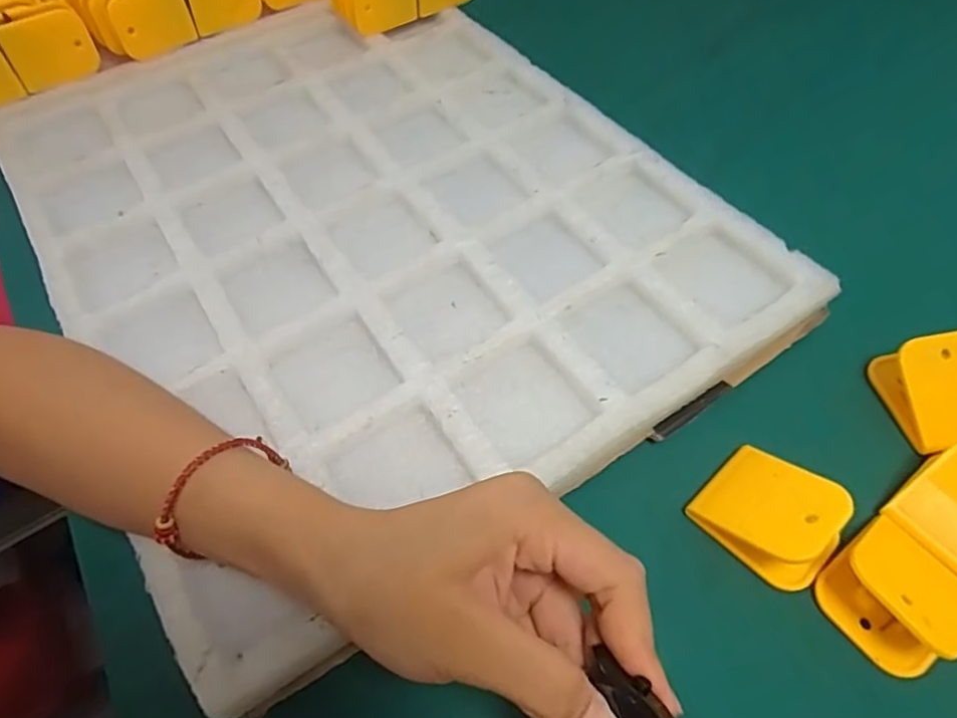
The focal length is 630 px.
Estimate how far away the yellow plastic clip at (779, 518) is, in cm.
27.9
